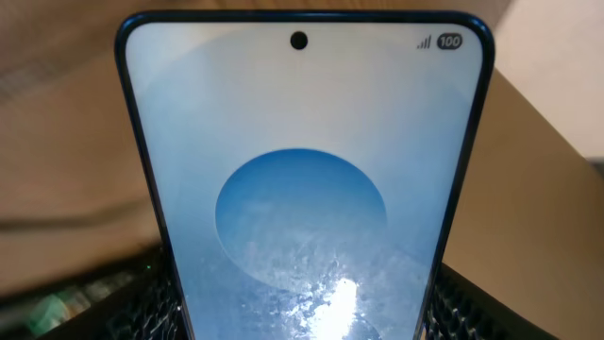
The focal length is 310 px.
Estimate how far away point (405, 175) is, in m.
0.072
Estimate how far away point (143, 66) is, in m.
0.063
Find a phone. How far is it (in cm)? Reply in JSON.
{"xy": [305, 110], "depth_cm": 6.5}
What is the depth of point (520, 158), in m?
0.779
